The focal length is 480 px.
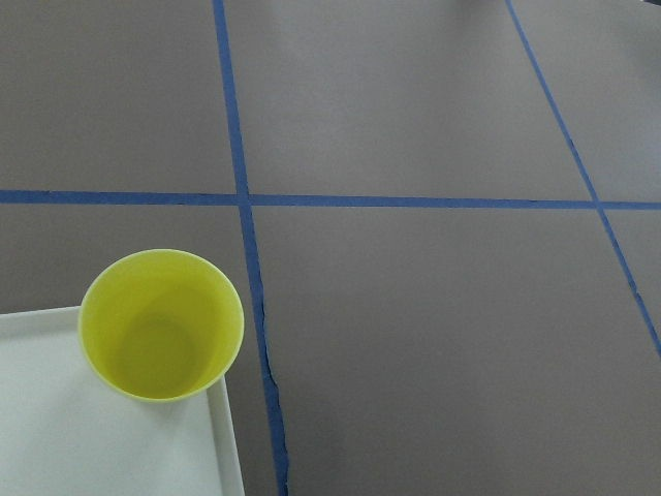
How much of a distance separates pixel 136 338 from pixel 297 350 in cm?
10.7

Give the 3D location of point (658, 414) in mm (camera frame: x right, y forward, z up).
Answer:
(303, 441, -152)

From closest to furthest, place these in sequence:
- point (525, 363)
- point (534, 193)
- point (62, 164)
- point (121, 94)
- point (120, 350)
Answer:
point (120, 350) < point (62, 164) < point (121, 94) < point (525, 363) < point (534, 193)

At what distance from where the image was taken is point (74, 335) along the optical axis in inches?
11.53

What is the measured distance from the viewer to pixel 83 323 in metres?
0.225

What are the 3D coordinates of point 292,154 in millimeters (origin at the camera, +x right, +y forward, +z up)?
(-33, 410, 82)

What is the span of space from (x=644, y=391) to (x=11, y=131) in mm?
569

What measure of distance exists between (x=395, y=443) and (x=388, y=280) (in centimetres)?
12.4

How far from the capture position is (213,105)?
401 millimetres

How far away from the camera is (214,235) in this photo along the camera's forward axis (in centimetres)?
35.4

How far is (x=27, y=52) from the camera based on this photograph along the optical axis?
1.176 ft

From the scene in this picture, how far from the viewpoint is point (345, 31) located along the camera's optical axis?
0.500 m

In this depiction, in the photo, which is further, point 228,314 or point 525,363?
point 525,363

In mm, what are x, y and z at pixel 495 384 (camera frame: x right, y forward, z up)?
(133, 390, -109)

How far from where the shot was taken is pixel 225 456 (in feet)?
0.969

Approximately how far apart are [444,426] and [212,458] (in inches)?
6.72

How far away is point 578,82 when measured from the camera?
0.627 metres

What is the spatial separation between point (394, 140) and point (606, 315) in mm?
270

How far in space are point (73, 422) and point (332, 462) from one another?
0.160 metres

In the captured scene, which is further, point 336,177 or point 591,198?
point 591,198

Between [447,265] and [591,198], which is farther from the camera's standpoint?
[591,198]

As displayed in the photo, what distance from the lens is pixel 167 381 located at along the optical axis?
0.979ft

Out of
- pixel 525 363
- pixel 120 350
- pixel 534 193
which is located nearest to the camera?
pixel 120 350
